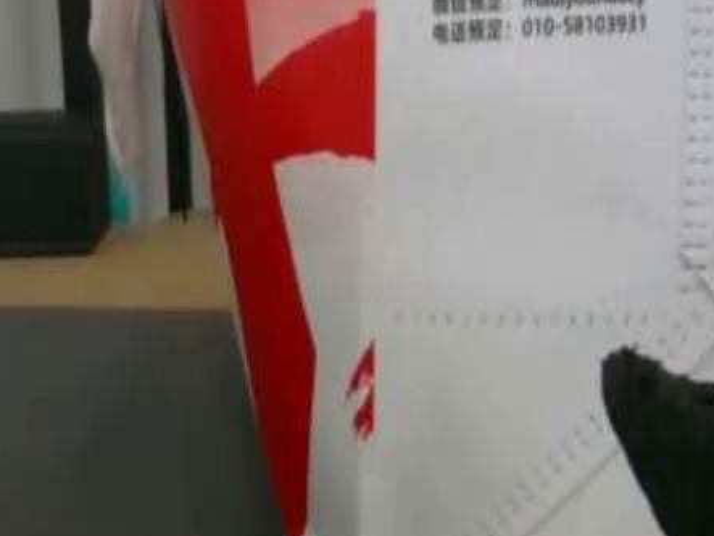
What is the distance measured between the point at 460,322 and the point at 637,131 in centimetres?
6.1

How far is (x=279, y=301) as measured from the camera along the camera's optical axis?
0.861ft

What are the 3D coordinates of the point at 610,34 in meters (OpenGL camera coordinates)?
(0.066, 0.047, -0.234)

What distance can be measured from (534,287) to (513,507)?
5.1 cm

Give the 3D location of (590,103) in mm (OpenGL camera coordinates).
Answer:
(62, 33, -235)

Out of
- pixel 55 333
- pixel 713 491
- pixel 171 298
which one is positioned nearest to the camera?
pixel 713 491

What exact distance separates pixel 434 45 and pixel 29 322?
0.421 meters

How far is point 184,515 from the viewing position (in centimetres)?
34.4

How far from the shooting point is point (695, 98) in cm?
23.8

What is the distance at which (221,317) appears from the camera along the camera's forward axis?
0.567 metres

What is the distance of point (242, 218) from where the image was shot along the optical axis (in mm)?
271

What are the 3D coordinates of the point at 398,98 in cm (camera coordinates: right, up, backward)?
(1.1, 3.5, -23.2)

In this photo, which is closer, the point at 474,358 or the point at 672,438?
the point at 672,438

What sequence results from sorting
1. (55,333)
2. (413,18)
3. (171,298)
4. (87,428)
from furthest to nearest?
(171,298) → (55,333) → (87,428) → (413,18)

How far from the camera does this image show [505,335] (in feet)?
0.789

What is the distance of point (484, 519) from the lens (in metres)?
0.248

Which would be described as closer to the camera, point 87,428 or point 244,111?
point 244,111

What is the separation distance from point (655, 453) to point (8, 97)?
93.4 centimetres

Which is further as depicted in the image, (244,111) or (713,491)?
(244,111)

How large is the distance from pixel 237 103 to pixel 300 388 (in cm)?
7.4

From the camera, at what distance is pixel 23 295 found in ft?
1.979

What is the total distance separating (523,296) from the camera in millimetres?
239

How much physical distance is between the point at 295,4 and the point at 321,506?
12.1 centimetres
